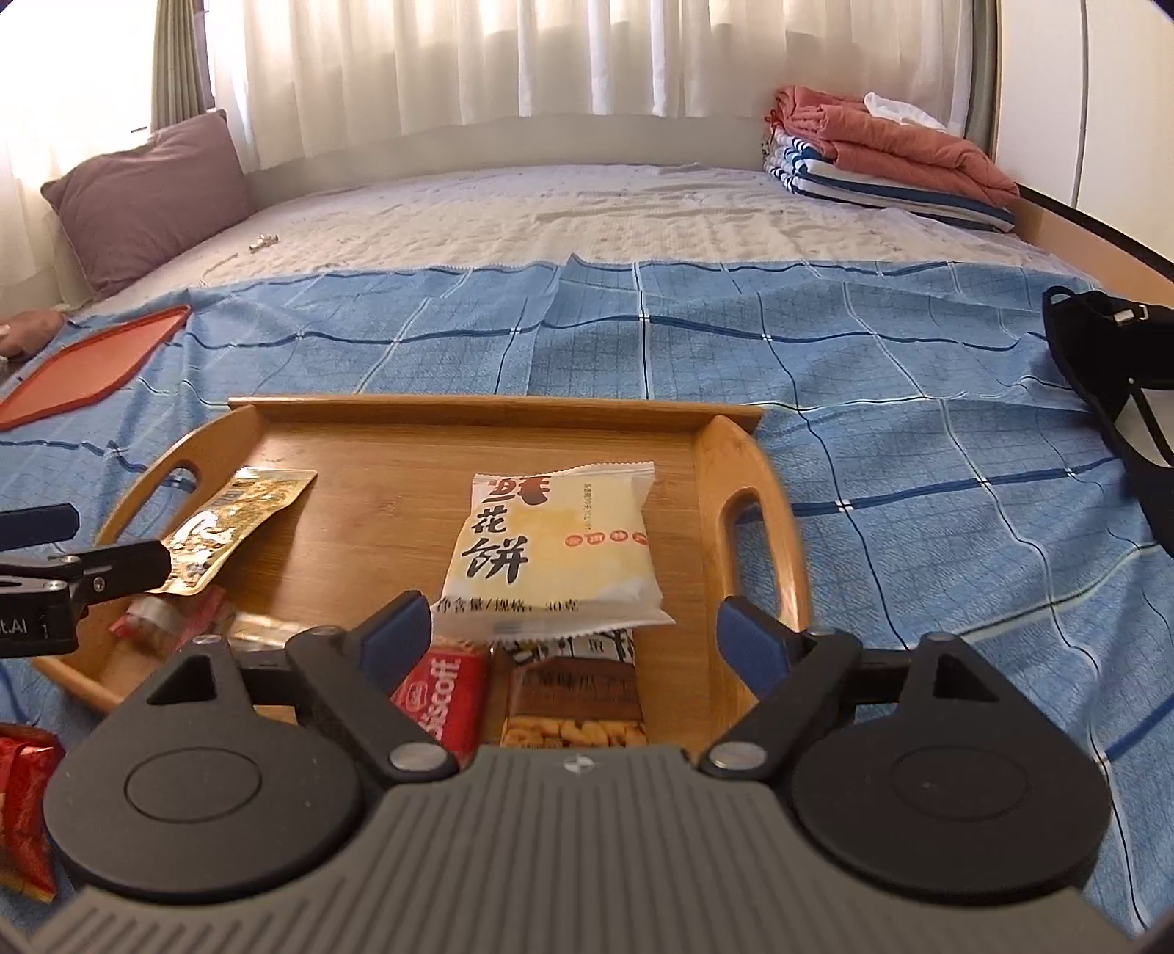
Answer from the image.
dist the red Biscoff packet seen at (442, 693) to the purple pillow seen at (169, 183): 153.0 cm
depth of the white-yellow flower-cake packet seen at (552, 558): 21.1 cm
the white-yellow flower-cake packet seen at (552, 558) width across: 7.9 cm
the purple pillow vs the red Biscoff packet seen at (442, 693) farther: the purple pillow
